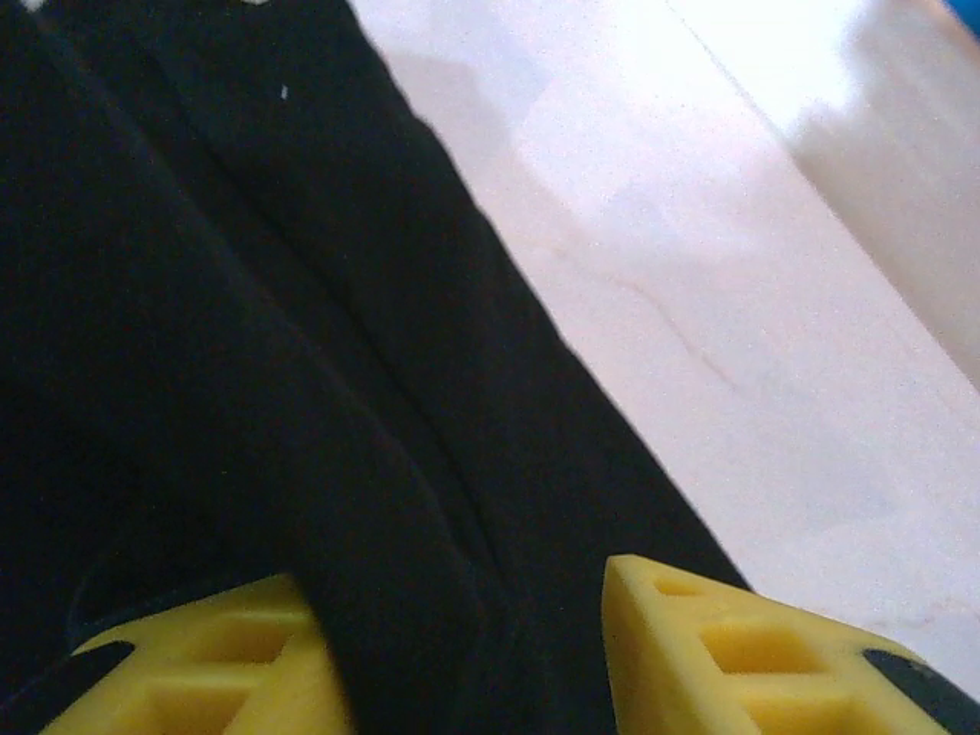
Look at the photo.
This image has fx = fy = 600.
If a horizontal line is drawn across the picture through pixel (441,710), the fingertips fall above it.
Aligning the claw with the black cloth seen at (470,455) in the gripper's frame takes 1 centimeter to the left and 3 centimeters down.
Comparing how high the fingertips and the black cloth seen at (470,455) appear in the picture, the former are lower.
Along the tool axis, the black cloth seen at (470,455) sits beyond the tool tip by 8 centimeters.
